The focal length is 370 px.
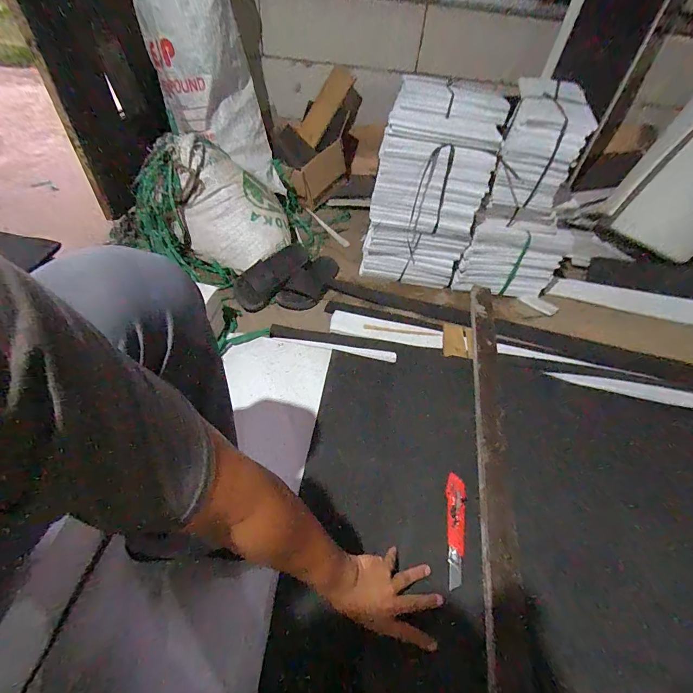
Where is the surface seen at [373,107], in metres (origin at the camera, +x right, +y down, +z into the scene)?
(0.100, -0.878, 1.340)

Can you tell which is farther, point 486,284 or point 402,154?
point 486,284

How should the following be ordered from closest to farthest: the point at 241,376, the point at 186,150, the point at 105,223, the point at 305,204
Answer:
1. the point at 241,376
2. the point at 186,150
3. the point at 105,223
4. the point at 305,204

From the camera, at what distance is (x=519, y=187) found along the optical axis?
0.895 meters

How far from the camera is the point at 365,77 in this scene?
122.4 cm

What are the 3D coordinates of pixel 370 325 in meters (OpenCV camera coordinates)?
(0.065, -0.058, 1.008)

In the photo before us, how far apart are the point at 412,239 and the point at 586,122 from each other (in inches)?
17.71

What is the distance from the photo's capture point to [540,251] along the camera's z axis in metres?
1.023

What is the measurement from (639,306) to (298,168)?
1156 mm

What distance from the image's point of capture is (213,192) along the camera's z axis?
3.298ft

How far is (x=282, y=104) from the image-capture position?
1206mm

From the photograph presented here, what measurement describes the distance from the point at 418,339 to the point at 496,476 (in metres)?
0.410

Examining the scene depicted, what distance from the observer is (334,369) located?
88.1 centimetres

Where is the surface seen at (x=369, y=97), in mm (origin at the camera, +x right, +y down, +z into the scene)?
(82, -882, 1293)

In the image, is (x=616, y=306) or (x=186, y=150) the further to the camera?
(x=616, y=306)

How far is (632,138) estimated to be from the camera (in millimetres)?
1213

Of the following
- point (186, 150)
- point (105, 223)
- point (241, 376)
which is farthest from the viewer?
point (105, 223)

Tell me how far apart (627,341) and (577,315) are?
0.151 metres

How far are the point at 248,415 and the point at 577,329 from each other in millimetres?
964

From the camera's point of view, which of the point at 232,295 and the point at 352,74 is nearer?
the point at 232,295

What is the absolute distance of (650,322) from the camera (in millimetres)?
1066

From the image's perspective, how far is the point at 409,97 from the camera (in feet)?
2.945

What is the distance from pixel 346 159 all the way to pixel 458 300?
650 mm
